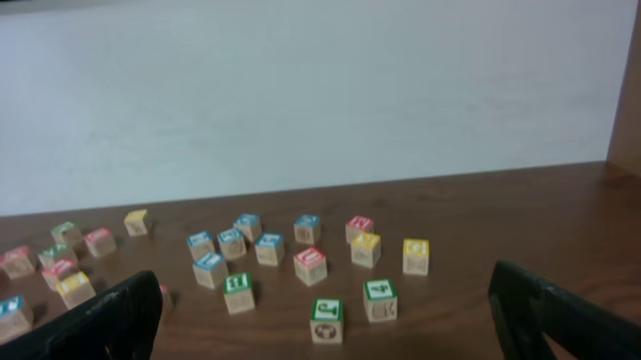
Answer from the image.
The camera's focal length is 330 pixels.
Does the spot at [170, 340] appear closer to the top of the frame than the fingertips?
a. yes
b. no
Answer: b
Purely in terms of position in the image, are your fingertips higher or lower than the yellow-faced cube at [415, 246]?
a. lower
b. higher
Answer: a
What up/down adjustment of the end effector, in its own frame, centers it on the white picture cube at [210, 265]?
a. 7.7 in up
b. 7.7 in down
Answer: b
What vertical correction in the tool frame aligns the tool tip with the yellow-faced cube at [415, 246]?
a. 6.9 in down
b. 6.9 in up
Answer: a
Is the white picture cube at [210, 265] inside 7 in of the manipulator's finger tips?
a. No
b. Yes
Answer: a
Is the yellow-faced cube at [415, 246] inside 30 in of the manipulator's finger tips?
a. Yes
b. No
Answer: a
